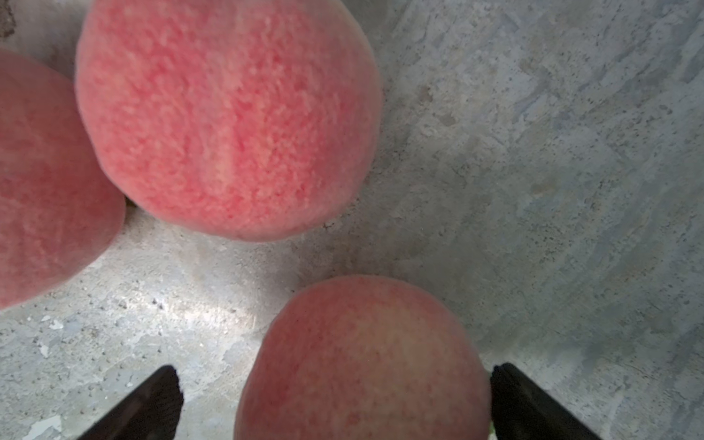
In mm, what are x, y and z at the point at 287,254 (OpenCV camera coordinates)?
(-28, 14, 136)

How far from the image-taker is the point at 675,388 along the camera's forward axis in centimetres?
16.0

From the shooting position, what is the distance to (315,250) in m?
0.14

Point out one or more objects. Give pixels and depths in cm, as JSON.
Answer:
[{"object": "outlying peach", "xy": [358, 391], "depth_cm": 7.5}]

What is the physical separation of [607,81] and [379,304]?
13.3cm

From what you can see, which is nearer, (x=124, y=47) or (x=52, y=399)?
(x=124, y=47)

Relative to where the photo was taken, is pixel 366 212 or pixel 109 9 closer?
pixel 109 9

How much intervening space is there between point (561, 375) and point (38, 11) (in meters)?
0.27

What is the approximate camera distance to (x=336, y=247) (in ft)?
0.45

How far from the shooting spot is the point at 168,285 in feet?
0.44

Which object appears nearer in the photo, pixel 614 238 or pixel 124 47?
pixel 124 47

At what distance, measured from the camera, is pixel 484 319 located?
14.8cm

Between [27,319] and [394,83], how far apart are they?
18.6cm

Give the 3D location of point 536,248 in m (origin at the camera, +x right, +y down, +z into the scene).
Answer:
(0.079, 0.011, 0.145)

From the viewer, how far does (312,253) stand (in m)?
0.14

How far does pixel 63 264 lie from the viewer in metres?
0.09

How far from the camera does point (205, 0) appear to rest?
57mm

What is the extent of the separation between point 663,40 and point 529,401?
0.488 feet
